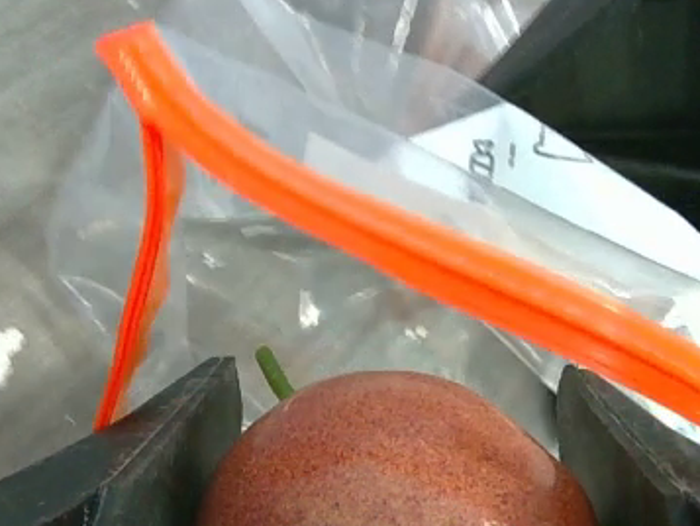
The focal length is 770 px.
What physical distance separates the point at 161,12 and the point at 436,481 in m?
0.129

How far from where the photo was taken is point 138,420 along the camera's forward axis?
0.367 feet

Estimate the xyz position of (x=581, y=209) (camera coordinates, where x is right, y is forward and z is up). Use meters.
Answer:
(0.039, 0.128, 0.009)

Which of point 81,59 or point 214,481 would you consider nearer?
point 214,481

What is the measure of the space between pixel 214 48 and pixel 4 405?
0.092m

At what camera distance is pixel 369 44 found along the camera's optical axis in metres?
0.216

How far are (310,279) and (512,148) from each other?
0.075 meters

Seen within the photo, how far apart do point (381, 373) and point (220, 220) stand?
0.262 feet

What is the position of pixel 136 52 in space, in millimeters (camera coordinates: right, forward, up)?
(-27, 101, 27)

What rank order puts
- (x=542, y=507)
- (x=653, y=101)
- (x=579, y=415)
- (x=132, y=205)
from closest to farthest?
(x=542, y=507) < (x=579, y=415) < (x=653, y=101) < (x=132, y=205)

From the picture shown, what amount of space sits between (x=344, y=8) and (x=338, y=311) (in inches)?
3.27

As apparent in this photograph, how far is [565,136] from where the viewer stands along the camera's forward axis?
158mm

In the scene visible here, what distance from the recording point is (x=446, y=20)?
9.43 inches

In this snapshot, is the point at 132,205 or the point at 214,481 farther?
the point at 132,205

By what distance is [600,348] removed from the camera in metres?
0.101

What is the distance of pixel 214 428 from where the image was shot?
0.126 meters

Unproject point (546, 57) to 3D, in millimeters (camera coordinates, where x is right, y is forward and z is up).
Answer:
(38, 147, 39)

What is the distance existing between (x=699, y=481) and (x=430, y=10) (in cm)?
18.3

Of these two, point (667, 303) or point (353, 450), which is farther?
point (667, 303)

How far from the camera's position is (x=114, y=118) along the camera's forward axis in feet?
0.547

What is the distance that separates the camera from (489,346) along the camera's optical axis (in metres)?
0.220

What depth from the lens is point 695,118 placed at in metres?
0.147

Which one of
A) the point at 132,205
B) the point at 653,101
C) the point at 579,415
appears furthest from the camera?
the point at 132,205
